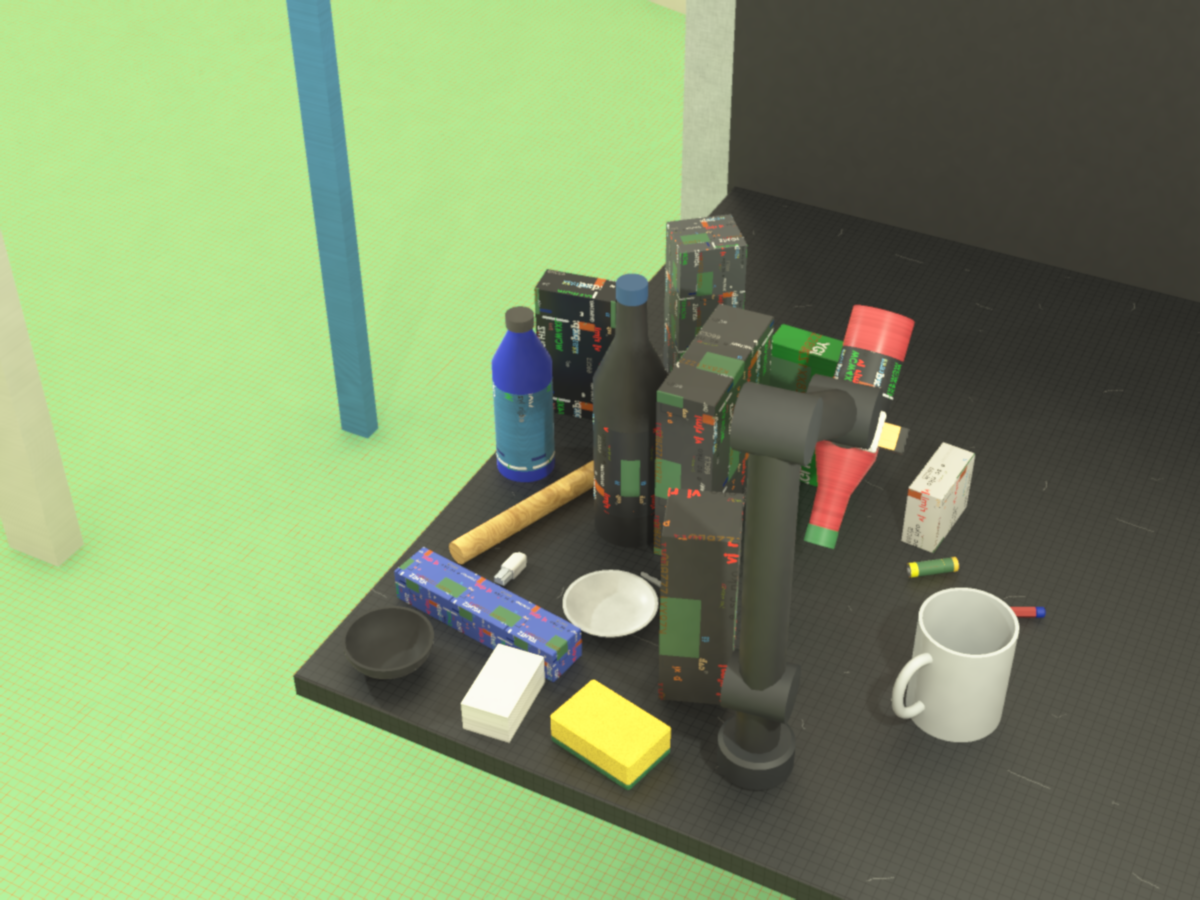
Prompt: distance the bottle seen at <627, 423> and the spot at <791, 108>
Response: 73 centimeters

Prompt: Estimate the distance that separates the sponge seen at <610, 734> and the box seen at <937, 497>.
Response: 43 centimeters

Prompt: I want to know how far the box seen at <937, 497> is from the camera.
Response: 171 centimeters

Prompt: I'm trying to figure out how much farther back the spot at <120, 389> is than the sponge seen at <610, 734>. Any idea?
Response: 186 centimeters

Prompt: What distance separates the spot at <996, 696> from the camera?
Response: 153 centimeters

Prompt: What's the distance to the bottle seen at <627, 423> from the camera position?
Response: 166 centimeters

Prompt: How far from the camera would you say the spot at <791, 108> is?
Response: 222 centimeters

